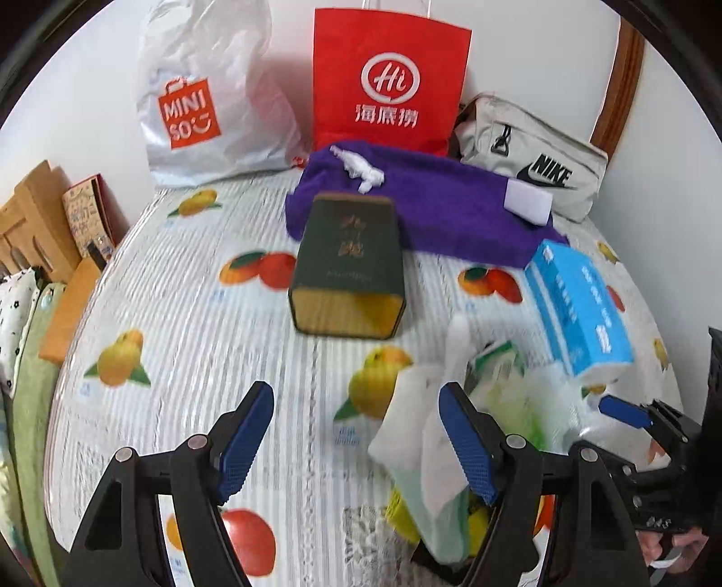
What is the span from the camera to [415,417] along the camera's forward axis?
169 mm

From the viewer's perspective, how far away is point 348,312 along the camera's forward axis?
198mm

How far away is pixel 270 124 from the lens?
307 millimetres

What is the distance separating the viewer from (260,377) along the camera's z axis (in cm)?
20.3

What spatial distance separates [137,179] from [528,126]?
0.836 meters

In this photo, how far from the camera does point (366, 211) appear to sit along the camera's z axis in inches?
9.03

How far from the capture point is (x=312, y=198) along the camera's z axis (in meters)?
0.255

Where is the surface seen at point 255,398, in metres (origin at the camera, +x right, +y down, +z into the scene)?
(-0.039, 0.033, 0.099)

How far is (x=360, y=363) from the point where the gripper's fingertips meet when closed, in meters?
0.088

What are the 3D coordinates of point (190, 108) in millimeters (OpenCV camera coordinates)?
(-211, -261, 230)

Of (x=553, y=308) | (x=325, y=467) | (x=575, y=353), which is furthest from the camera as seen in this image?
(x=553, y=308)

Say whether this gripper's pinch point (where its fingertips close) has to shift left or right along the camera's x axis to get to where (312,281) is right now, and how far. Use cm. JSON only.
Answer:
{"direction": "left", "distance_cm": 2.9}

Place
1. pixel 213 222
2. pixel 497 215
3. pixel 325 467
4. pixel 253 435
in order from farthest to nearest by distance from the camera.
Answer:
pixel 497 215
pixel 213 222
pixel 325 467
pixel 253 435

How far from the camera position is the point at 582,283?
219 mm

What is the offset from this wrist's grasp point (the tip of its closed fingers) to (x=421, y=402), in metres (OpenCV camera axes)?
(0.044, 0.025, 0.047)

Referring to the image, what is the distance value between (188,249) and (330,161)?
0.212 metres

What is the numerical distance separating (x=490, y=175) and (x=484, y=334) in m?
0.317

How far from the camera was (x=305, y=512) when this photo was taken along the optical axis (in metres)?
0.148

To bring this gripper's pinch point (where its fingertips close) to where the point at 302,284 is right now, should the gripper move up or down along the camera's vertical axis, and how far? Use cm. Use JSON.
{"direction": "up", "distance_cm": 5.4}

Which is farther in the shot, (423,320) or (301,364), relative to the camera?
(423,320)

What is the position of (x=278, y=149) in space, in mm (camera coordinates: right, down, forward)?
(-117, -245, 350)

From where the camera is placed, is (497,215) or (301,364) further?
(497,215)

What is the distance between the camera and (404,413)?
17.3cm

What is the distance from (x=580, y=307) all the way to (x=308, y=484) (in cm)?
27.9

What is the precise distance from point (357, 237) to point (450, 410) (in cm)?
14.9

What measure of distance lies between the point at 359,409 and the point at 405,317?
9.5 cm

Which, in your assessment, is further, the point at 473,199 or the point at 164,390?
the point at 473,199
